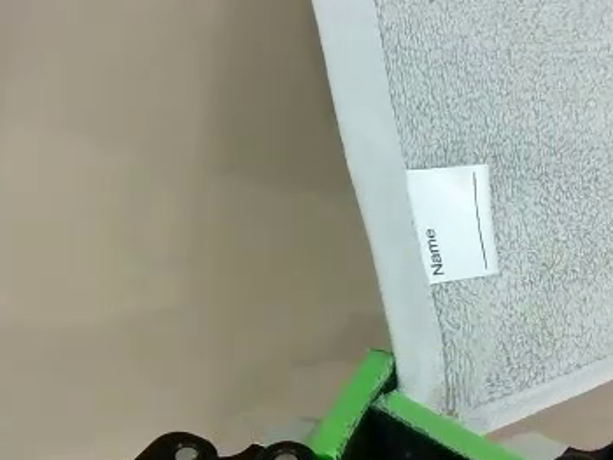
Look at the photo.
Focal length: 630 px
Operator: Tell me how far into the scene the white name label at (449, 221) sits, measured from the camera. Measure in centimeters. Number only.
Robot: 21.0
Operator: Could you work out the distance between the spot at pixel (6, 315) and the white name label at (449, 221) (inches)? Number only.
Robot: 6.7
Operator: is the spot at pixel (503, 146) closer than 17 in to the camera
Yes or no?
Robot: yes
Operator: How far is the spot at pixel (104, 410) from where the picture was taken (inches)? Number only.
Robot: 9.3
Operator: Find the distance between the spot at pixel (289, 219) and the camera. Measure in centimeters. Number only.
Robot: 21.6
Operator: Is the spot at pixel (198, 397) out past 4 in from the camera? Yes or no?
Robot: yes
